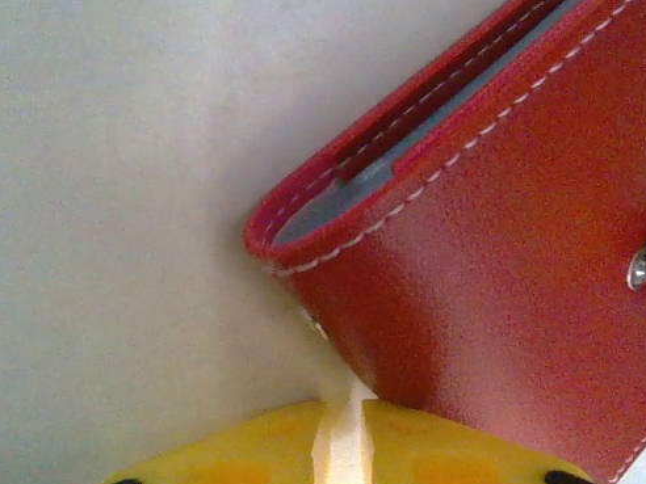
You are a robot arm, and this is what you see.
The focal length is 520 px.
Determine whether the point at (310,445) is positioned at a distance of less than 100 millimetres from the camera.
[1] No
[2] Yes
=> [2] Yes
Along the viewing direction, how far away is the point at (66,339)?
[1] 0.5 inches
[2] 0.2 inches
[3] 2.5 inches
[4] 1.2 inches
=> [3] 2.5 inches
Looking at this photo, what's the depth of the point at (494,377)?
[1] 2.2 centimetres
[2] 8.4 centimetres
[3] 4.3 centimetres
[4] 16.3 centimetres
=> [2] 8.4 centimetres
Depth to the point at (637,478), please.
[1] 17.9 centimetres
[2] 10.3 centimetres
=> [1] 17.9 centimetres
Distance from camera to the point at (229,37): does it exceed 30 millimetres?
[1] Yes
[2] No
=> [1] Yes
